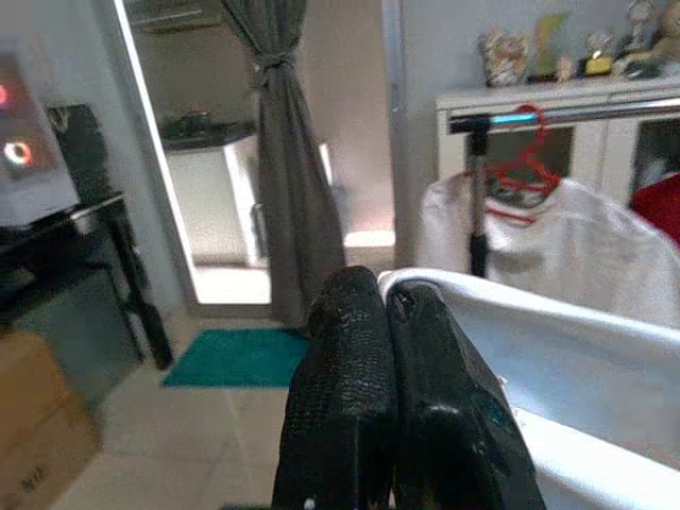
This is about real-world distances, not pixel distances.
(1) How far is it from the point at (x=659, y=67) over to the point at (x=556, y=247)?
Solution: Taking depth into account, the point at (x=659, y=67) and the point at (x=556, y=247) are 68.5 cm apart.
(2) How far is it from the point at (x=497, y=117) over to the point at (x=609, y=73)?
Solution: Taking depth into account, the point at (x=497, y=117) and the point at (x=609, y=73) are 73.6 cm apart.
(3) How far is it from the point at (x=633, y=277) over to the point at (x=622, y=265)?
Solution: Taking depth into account, the point at (x=633, y=277) and the point at (x=622, y=265) are 1.9 cm apart.
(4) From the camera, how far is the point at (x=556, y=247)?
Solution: The point at (x=556, y=247) sits 56.2 cm from the camera.
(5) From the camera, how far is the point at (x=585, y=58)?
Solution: The z-distance from the camera to the point at (x=585, y=58) is 112.0 cm.
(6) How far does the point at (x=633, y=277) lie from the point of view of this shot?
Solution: The z-distance from the camera to the point at (x=633, y=277) is 49.1 cm.
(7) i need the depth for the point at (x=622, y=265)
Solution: In camera coordinates, the point at (x=622, y=265) has a depth of 50.0 cm.
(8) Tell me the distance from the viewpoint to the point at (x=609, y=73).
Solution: The point at (x=609, y=73) is at a depth of 106.3 cm.
